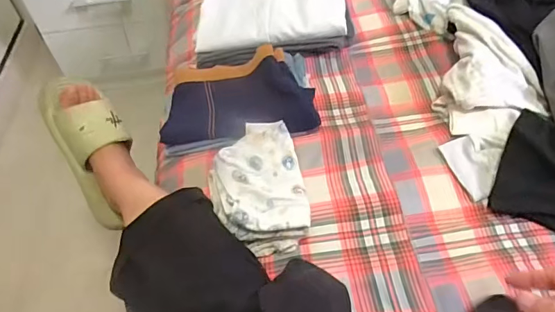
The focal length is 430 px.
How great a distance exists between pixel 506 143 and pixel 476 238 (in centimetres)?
14.2

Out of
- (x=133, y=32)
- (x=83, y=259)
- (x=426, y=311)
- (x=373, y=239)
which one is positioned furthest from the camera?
(x=133, y=32)

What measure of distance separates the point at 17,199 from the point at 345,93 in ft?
3.138

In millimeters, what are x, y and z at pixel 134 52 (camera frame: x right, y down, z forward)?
(-433, -314, 1311)

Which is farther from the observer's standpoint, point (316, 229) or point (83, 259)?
point (83, 259)

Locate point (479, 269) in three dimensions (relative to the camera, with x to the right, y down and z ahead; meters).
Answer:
(0.229, 0.128, 0.490)

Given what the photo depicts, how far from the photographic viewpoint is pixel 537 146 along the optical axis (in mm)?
557

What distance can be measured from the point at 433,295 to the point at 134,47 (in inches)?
44.34

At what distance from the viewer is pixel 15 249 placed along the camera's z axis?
110.8 centimetres

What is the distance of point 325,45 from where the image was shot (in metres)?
0.730

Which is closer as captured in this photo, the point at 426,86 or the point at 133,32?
the point at 426,86

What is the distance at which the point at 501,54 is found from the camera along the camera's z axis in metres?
0.633

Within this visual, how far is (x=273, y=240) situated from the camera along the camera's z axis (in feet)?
1.737

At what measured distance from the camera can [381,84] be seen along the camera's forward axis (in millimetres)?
700

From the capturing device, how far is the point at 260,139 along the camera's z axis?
60.2 cm

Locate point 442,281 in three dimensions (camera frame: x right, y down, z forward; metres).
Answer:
(0.186, 0.141, 0.488)

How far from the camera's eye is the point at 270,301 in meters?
0.380

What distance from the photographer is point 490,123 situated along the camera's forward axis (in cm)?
58.8

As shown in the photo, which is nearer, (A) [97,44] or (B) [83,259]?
(B) [83,259]

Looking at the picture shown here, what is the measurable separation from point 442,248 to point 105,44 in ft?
3.713

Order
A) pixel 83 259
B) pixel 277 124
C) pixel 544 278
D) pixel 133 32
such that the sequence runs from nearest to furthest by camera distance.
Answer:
pixel 544 278
pixel 277 124
pixel 83 259
pixel 133 32

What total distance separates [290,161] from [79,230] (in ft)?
2.611

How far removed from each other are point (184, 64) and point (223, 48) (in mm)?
89
